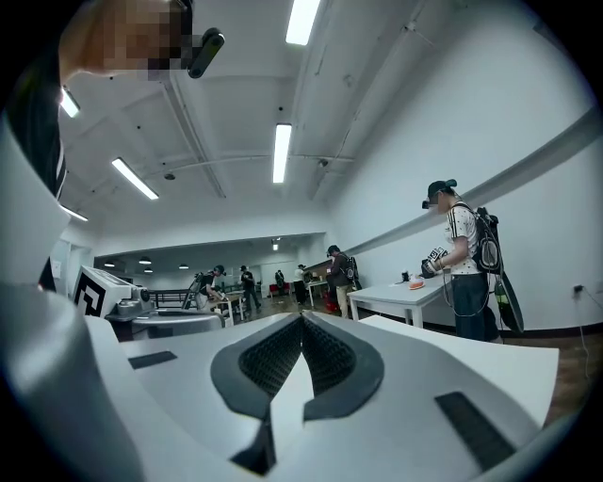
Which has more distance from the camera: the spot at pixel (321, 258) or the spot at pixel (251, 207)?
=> spot at pixel (321, 258)
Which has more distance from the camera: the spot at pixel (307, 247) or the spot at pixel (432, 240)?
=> spot at pixel (307, 247)
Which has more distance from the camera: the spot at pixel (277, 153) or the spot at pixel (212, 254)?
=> spot at pixel (212, 254)
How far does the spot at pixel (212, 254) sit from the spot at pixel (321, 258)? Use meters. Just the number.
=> 4.51
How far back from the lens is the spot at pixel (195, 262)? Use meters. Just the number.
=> 5.17
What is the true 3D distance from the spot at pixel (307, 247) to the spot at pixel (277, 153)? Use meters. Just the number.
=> 4.33
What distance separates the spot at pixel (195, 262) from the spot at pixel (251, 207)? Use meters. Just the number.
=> 3.98
